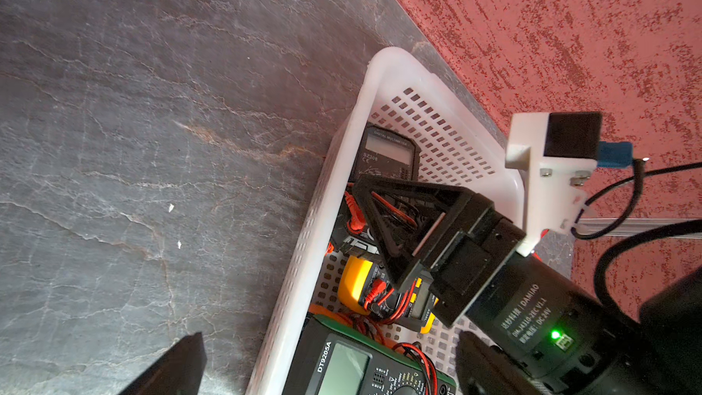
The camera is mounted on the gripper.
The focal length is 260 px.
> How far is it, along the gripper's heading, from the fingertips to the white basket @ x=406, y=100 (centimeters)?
around 20.0 centimeters
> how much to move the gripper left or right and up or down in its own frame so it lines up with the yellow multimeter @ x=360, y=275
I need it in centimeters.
3.1 centimeters right; 8.6 centimeters down
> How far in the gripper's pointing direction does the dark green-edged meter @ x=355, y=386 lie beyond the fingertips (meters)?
around 0.054 meters
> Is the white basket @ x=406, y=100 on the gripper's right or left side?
right
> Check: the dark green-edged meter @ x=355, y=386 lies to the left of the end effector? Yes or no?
no
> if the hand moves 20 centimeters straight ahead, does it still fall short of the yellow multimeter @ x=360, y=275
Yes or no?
no
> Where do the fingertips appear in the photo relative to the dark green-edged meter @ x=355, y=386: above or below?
above
